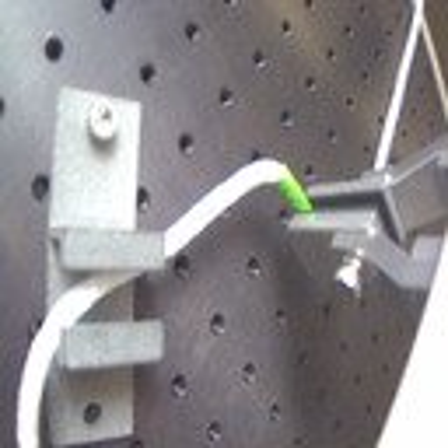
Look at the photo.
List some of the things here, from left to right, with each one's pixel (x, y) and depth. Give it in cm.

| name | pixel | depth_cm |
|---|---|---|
| gray metal bracket | [78, 250] | 8.8 |
| gray metal bracket | [96, 155] | 11.5 |
| gray metal bracket | [96, 344] | 9.0 |
| silver screw | [103, 120] | 11.4 |

